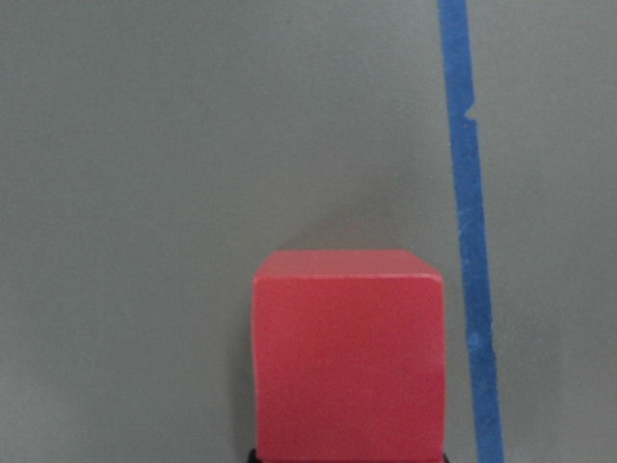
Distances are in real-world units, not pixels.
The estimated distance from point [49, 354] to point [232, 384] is 2.8 inches.
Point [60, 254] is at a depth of 6.5 inches.
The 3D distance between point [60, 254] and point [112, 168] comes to 1.5 inches.
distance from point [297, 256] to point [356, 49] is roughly 3.0 inches
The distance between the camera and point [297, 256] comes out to 6.0 inches.
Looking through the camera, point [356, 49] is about 6.2 inches away.
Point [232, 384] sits 6.7 inches from the camera.
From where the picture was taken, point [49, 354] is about 6.7 inches away.
